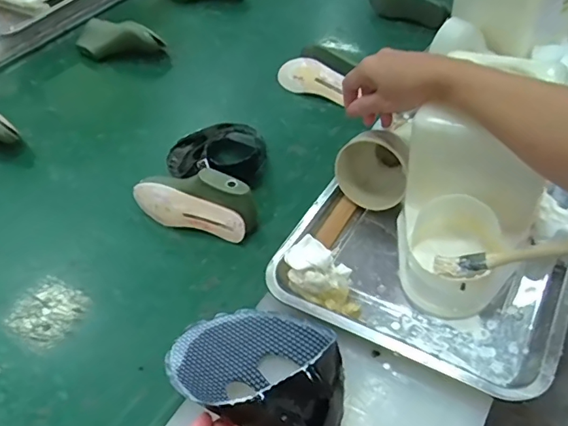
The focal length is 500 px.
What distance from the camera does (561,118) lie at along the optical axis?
378 millimetres

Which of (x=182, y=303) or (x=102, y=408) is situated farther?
(x=182, y=303)

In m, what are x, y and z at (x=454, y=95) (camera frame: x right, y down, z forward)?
(0.156, -0.108, 0.448)

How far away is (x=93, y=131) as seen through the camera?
87.5 cm

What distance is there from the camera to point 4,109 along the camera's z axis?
95.9 cm

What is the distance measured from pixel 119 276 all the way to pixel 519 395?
0.484m

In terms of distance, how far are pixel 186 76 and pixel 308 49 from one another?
0.249 metres

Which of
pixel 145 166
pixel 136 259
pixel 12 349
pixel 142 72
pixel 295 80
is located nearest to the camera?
pixel 12 349

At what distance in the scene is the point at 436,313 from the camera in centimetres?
49.7

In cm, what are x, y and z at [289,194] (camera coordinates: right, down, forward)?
(0.8, -2.7, 71.6)

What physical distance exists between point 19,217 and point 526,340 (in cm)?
70.1

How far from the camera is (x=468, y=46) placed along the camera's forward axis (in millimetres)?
724

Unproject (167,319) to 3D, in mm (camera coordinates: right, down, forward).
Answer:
(-140, 128, 602)

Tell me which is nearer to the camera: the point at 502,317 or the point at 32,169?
the point at 502,317

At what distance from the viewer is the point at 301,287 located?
0.509m

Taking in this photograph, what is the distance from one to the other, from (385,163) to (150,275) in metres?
0.336

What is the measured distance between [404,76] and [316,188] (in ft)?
0.889

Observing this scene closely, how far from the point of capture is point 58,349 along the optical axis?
0.580 metres

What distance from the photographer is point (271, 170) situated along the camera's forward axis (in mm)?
754

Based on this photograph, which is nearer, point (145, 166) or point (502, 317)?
point (502, 317)

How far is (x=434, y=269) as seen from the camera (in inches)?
18.53

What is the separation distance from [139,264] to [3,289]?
18.0 centimetres

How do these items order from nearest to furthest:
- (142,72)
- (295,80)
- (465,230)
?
(465,230) < (295,80) < (142,72)
